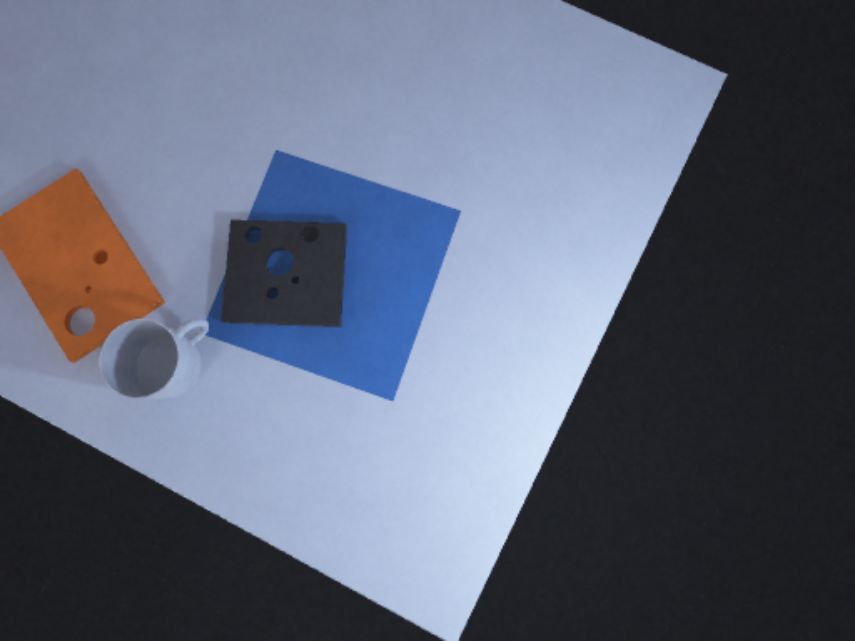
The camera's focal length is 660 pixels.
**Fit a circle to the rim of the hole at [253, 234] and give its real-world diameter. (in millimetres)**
22

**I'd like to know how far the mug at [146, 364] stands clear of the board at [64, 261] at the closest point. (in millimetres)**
31

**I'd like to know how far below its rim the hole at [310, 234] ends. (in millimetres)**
8

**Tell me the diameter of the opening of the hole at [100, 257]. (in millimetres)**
20

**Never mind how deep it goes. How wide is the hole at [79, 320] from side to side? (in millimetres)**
39

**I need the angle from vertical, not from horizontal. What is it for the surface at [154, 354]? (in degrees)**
90

